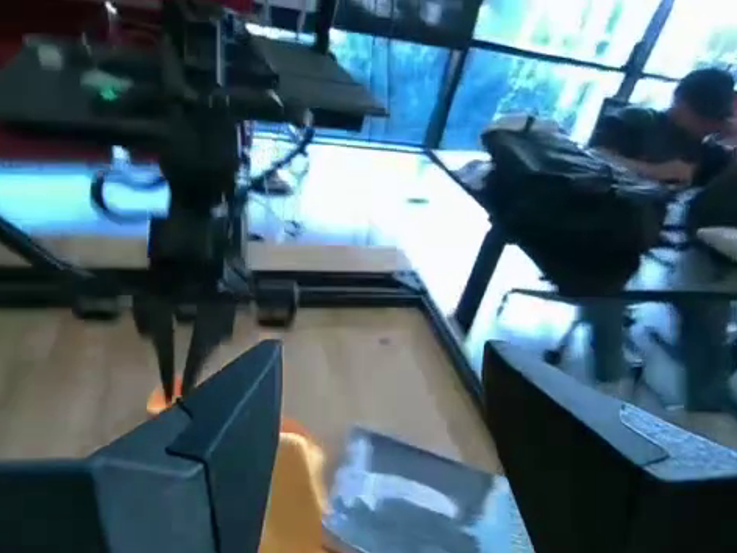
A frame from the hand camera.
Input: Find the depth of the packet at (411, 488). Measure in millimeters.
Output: 544 mm
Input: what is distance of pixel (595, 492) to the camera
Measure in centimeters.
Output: 6.8 cm
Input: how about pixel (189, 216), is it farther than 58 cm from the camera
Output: no
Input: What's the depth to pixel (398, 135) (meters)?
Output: 3.935 m
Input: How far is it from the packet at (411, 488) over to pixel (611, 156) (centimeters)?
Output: 193.6 cm
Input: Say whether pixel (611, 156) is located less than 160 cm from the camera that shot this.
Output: no
